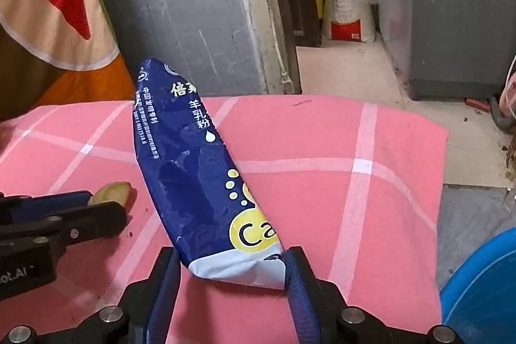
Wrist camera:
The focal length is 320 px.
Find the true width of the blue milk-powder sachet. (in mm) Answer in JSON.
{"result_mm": 42}
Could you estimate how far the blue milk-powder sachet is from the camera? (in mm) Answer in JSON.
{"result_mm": 128}
